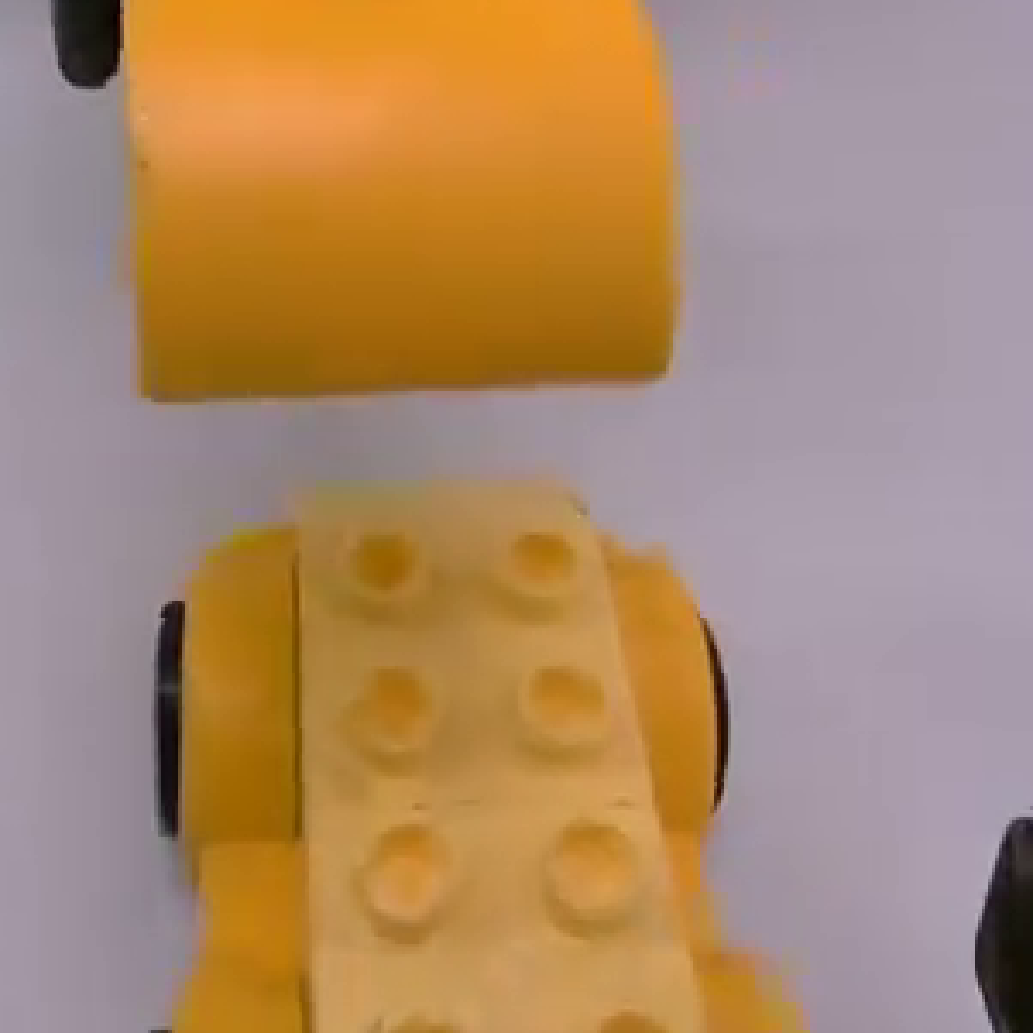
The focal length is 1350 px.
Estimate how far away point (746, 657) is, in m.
0.179
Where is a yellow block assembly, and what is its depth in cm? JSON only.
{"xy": [396, 90], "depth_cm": 7.6}
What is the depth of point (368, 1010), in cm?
10.7
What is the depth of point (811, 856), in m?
0.160
